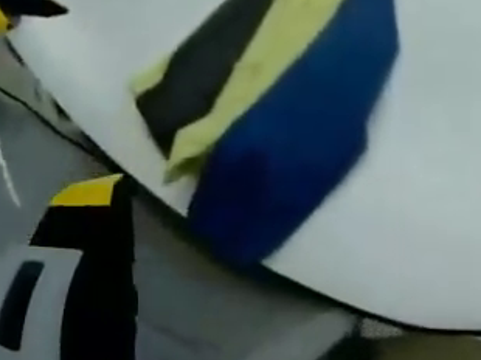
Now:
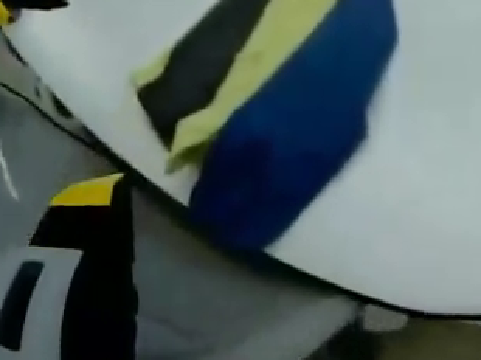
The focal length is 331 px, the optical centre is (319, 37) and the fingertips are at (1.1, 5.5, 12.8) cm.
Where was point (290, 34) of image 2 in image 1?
[291, 43]
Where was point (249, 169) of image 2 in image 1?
[247, 181]
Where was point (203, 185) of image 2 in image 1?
[201, 197]
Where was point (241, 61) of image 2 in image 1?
[240, 70]
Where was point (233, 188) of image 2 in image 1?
[231, 200]
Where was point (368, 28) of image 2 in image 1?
[370, 36]
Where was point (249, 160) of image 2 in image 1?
[246, 172]
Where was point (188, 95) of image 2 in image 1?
[187, 102]
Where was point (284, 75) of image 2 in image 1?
[284, 84]
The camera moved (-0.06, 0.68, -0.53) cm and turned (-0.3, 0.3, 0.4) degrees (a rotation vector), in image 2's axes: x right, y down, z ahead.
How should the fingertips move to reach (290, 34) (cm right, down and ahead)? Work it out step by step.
Match in image 1: (291, 43)
Lens distortion: small
With the camera's turn undone = (291, 43) rotated by (0.3, -0.3, -0.4) degrees = (289, 41)
Shift in y = 41 - 34 = 7 px, too small to triangulate
Depth: about 36.4 cm
Right of the camera = (x - centre x) * depth / focal length = (290 - 319) * 36.4 / 331 = -3.2 cm
Down from the camera = (y - centre y) * depth / focal length = (34 - 37) * 36.4 / 331 = -0.3 cm
Offset = (right, down, depth) - fingertips = (-3.2, -0.3, 36.4) - (1.1, 5.5, 12.8) = (-4.3, -5.8, 23.6) cm
Would the fingertips close on that exact spot? no
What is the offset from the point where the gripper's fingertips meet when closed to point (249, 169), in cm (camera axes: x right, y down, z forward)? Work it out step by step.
Match in image 1: (247, 181)
Lens distortion: too large to triangulate
Depth: about 23.4 cm
Right of the camera: about -5.3 cm
Down from the camera: about 10.1 cm
Offset = (right, down, depth) - fingertips = (-5.3, 10.1, 23.4) - (1.1, 5.5, 12.8) = (-6.4, 4.6, 10.6) cm
Would the fingertips close on that exact spot? no
